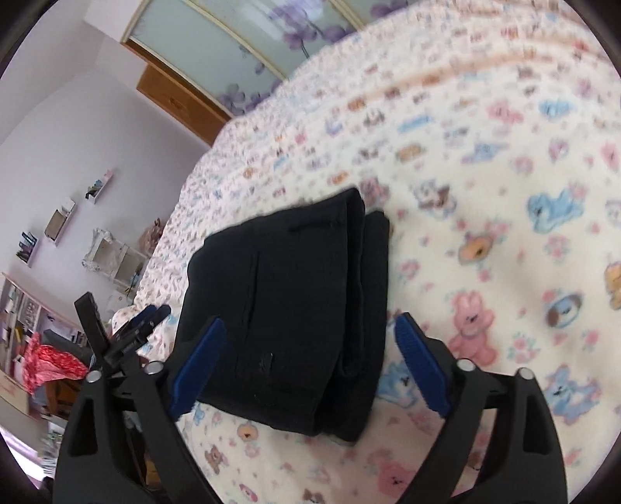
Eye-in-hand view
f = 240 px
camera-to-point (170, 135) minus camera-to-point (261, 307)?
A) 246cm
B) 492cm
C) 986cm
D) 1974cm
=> A
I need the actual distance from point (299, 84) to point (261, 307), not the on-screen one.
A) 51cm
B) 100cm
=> B
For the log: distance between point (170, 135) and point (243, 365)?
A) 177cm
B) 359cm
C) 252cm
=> B
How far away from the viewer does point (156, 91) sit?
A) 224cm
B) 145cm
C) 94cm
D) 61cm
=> A
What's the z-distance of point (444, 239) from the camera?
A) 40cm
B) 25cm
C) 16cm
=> C
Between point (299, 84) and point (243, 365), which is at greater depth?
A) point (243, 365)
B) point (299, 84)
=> B
